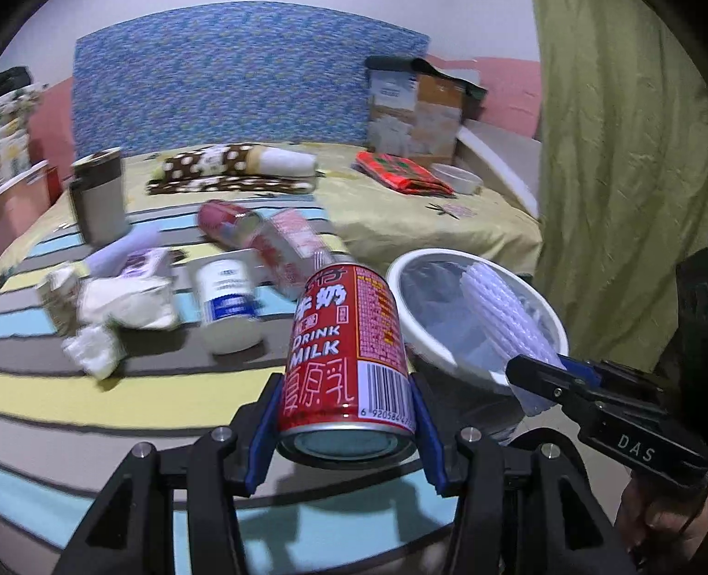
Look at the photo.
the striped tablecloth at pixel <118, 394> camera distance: 146 millimetres
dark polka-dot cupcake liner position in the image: can't see any dark polka-dot cupcake liner
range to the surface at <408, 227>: 685 millimetres
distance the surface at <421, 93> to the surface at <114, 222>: 1196 millimetres
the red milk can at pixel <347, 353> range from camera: 93 millimetres
